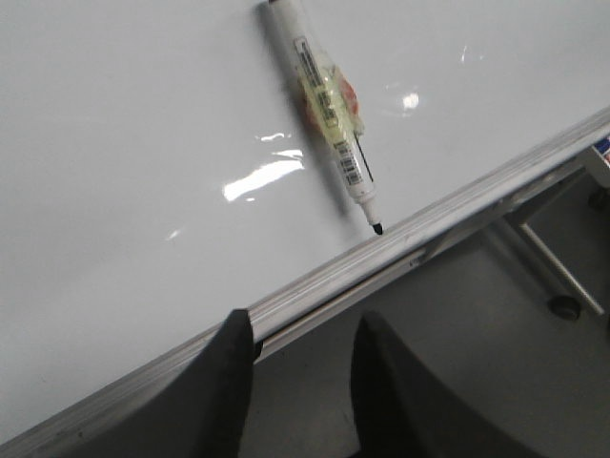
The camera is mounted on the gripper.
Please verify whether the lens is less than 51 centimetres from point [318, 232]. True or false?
true

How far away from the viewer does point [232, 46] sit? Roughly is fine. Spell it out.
twenty-three centimetres

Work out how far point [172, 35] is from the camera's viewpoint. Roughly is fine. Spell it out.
twenty-one centimetres

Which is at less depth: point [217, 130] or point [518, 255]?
point [217, 130]

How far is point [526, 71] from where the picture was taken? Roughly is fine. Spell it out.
thirty-one centimetres

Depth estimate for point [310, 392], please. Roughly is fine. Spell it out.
one hundred five centimetres

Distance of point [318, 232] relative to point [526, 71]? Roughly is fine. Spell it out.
eighteen centimetres

